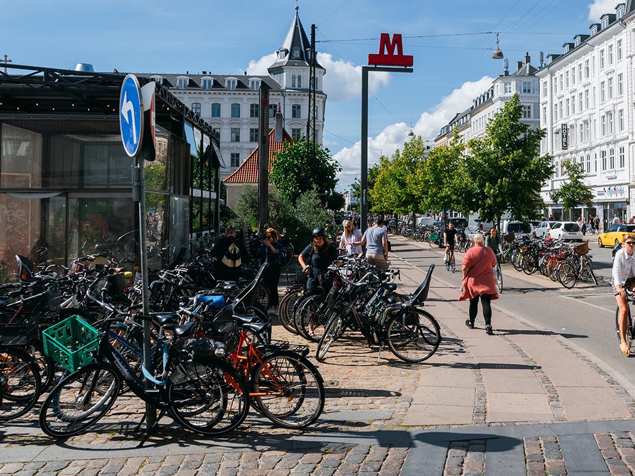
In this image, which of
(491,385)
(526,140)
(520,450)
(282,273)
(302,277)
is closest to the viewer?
(520,450)

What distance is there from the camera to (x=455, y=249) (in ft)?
115

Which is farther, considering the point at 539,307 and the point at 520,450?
the point at 539,307

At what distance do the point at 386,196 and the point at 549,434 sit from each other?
192ft

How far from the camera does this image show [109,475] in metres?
4.58

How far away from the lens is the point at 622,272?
8573 millimetres

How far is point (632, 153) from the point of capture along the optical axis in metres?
51.8

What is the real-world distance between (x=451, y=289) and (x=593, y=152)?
48693 mm

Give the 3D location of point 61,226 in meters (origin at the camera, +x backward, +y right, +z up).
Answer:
(-12.27, -4.74, 0.20)

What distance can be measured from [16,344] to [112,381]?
1.11 m

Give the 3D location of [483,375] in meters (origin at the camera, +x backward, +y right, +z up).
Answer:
(-7.44, 1.87, -1.54)

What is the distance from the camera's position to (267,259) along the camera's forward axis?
1185 cm

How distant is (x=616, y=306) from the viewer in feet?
44.7

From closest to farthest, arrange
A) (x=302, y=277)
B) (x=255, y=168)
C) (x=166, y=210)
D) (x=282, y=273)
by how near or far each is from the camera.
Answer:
(x=302, y=277), (x=166, y=210), (x=282, y=273), (x=255, y=168)

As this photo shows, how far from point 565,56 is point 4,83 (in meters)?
62.6

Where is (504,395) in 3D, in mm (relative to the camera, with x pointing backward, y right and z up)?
(-6525, 1844, -1559)

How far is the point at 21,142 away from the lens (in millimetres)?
12142

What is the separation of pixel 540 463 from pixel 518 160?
69.1 feet

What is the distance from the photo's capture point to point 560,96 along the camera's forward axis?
68234mm

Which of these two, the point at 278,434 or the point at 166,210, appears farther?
the point at 166,210

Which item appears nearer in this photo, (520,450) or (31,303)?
(520,450)

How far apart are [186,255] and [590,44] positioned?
54.5 m

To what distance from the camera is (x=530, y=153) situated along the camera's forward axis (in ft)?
81.3
